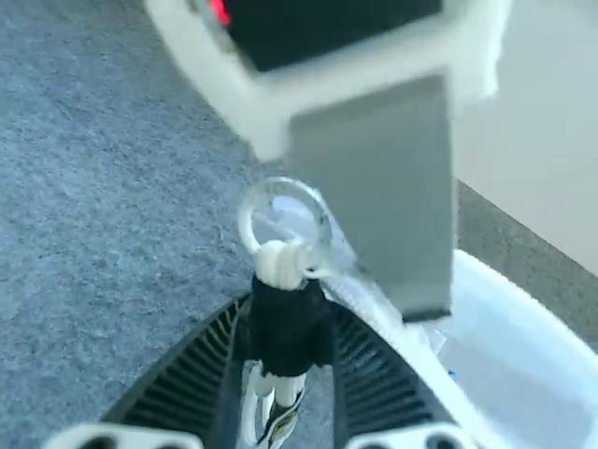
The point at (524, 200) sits 47 cm from the camera.
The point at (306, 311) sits 11 cm from the camera.
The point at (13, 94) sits 33 cm from the camera.
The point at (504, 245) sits 42 cm from the camera.
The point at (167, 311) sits 26 cm from the camera.
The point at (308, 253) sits 10 cm from the camera.
